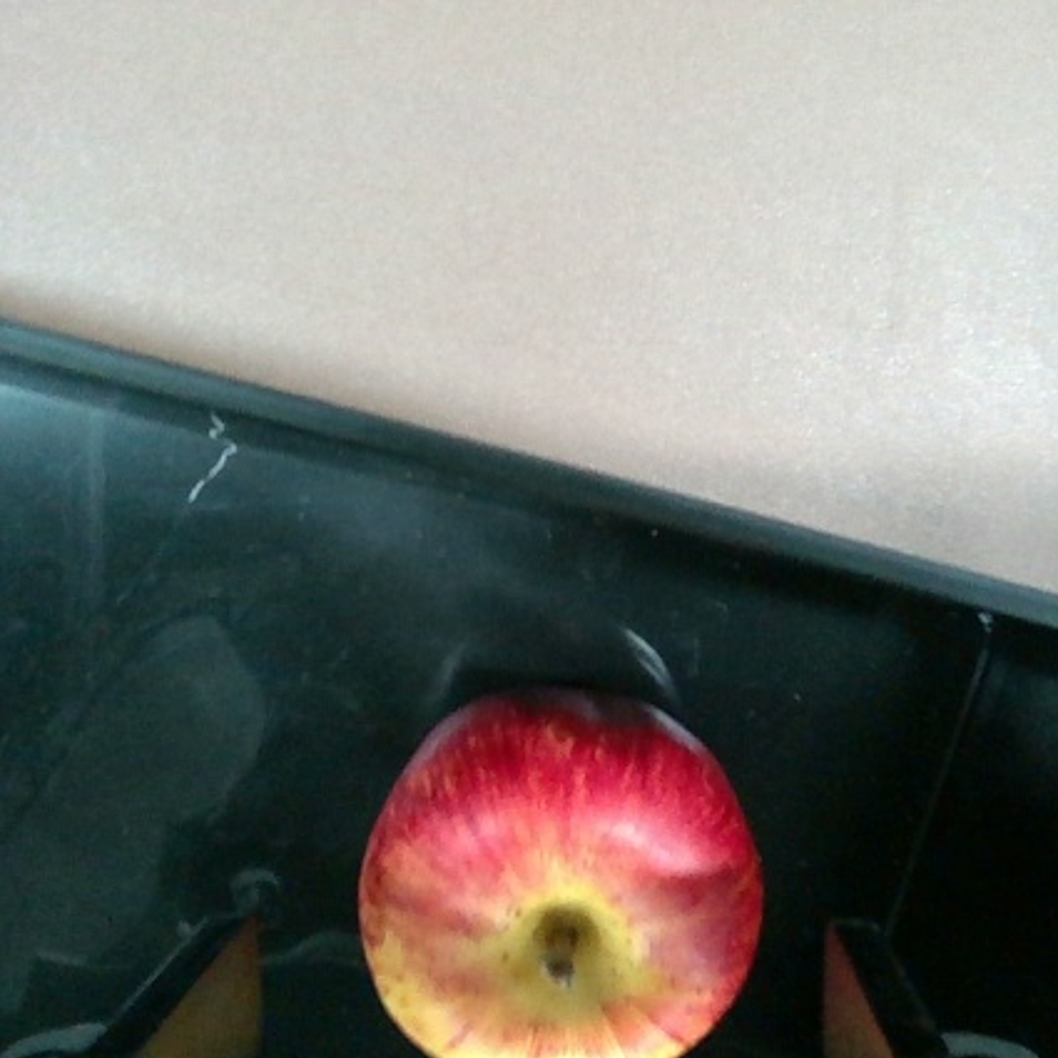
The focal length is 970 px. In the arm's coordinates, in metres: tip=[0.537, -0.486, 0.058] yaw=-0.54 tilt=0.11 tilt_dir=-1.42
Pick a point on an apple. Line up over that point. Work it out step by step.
Apple: pixel (561, 932)
Going straight down, the gripper lands at: (542, 969)
Error right in the picture ≈ 0.004 m
Error up in the picture ≈ 0.006 m
Picture right, in the arm's axes = (cos(yaw), sin(yaw)) = (cos(-0.54), sin(-0.54)) = (0.858, -0.514)
Picture up, in the arm's axes = (-sin(yaw), cos(yaw)) = (0.514, 0.858)
Move = error right · picture right + error up · picture up = 0.004 · (0.858, -0.514) + 0.006 · (0.514, 0.858) = (0.007, 0.003) m
Target = tip + move = (0.537, -0.486) + (0.007, 0.003) = (0.544, -0.483) m
Distance to move = √(0.007² + 0.003²) = 0.008 m
Lined up before the move (within 0.02 m)? 0.008 < 0.02, so yes
